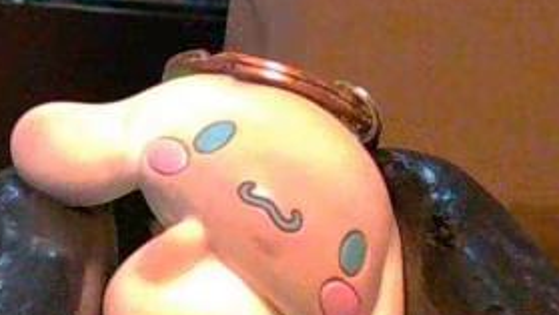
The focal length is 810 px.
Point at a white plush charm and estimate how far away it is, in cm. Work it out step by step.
Pixel: (269, 275)
Edge pixels: (105, 301), (398, 246)
Span in the image = sqrt((398 - 105)^2 + (301 - 246)^2) = 298 px
Actual span ≈ 3.0 cm
Distance = focal length * actual span / span in the image = 810 * 3.0 / 298 = 8.2 cm
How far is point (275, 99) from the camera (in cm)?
8.6
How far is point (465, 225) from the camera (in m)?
0.079
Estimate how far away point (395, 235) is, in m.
0.084
